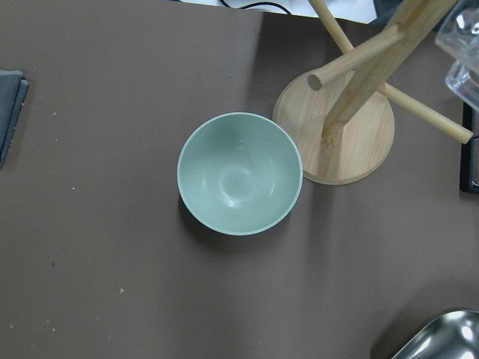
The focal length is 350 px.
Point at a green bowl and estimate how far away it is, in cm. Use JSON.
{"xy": [240, 173], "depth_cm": 41.8}
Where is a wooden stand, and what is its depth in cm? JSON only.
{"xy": [331, 110], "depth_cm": 38.3}
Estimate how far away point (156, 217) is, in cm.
42.1
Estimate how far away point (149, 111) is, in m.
0.444
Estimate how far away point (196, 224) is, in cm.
41.9
